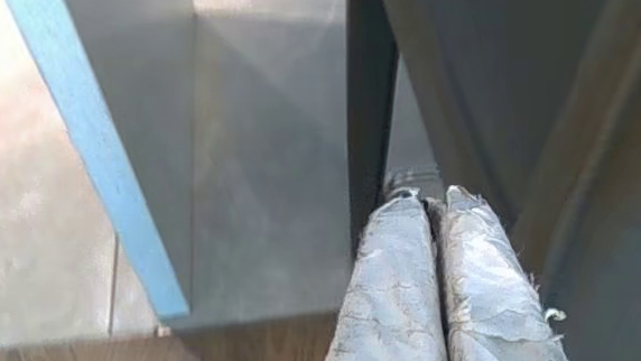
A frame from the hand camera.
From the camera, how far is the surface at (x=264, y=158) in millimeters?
1096 mm
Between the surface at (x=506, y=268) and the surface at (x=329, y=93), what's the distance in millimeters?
1083 mm
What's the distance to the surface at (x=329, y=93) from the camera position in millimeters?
1182 mm
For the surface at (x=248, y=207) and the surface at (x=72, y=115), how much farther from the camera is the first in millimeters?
388 mm
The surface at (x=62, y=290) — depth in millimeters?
961 mm
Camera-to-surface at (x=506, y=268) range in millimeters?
110 mm
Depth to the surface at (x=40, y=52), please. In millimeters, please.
598 mm
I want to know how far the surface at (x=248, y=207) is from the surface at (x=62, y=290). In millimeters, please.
270 mm
